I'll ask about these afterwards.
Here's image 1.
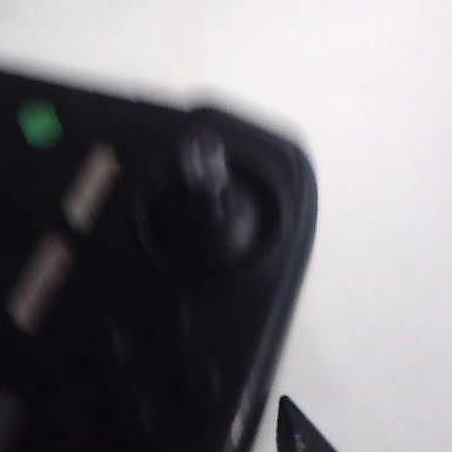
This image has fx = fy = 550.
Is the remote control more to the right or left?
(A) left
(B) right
A
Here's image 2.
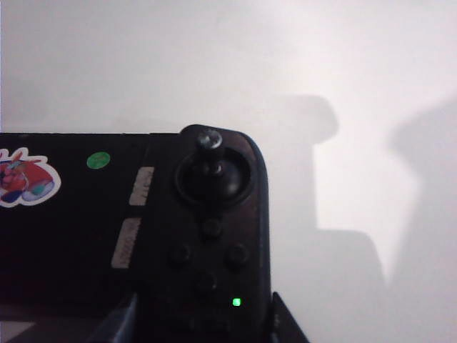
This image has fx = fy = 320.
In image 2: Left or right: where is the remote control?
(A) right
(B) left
B
